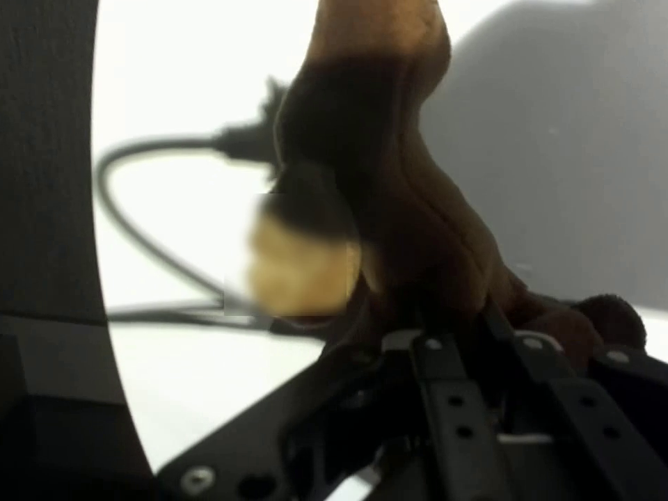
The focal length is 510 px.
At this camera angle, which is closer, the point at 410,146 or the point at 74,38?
the point at 410,146

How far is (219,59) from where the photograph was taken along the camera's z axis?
0.685 feet

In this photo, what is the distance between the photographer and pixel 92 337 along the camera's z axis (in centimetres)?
146.7

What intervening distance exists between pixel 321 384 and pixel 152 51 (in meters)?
0.165

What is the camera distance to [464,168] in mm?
215

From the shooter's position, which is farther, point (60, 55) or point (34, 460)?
point (34, 460)

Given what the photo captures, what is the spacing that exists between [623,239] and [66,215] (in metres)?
1.344

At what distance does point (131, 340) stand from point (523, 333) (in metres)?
0.214

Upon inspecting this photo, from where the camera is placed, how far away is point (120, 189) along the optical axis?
9.41 inches

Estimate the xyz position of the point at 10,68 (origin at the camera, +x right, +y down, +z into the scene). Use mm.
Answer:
(-707, -399, 1161)

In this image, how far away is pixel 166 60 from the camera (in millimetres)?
212

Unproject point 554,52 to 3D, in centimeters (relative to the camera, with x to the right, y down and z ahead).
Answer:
(8.5, -7.6, 19.3)

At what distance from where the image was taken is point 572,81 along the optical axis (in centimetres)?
19.6

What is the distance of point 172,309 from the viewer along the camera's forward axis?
264 mm

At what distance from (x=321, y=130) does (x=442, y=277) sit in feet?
0.179

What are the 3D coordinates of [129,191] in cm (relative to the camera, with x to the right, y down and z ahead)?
(-9.3, -2.7, 23.9)

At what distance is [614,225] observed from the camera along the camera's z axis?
0.217 metres

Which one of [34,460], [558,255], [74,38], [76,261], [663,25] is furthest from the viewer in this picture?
[34,460]

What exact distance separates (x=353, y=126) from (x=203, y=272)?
0.138 m

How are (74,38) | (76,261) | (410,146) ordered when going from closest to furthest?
(410,146) < (74,38) < (76,261)

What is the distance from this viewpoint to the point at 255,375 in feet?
0.909

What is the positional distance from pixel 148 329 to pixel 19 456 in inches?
65.48
